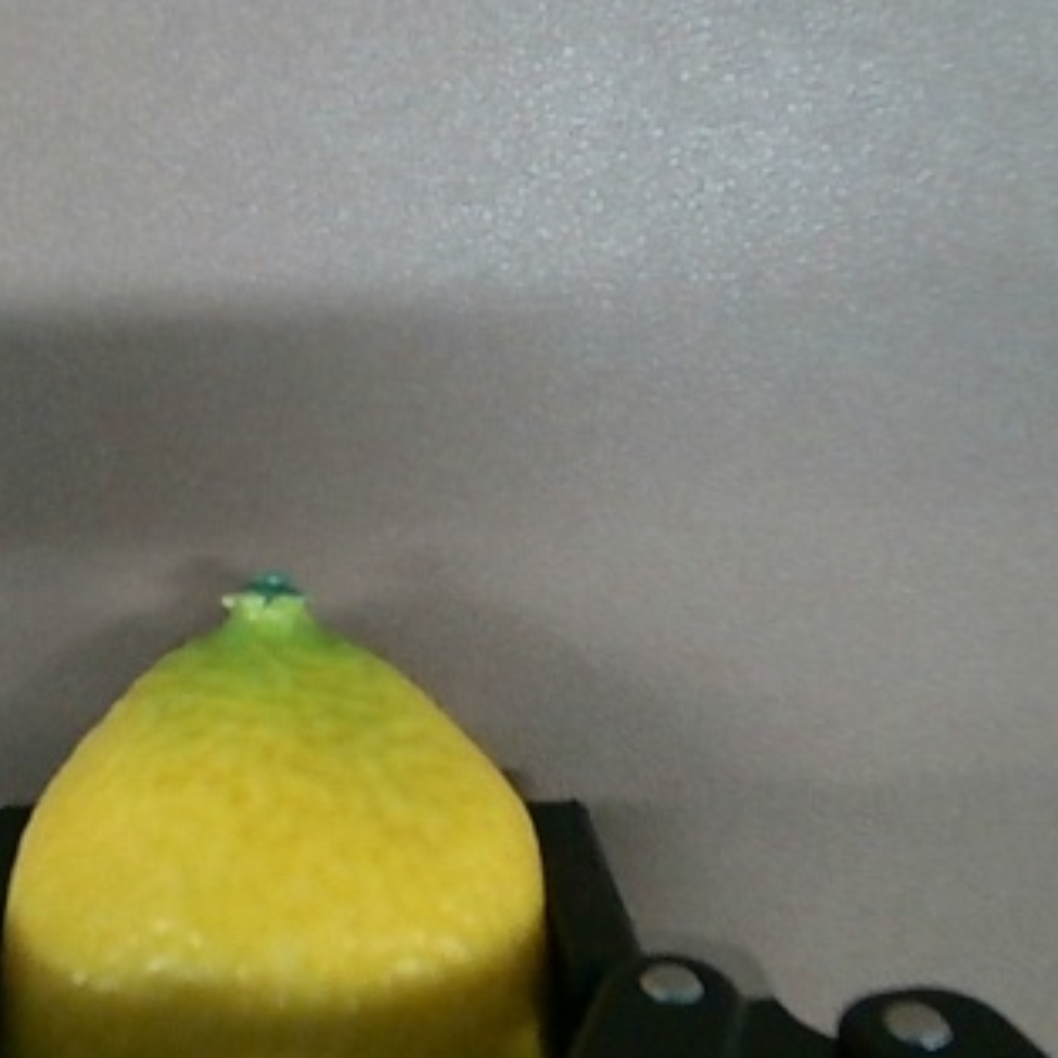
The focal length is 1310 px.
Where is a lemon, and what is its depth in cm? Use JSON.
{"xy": [277, 897], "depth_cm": 11.2}
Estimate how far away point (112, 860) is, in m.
0.116
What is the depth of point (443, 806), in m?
0.124
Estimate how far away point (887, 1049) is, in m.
0.103
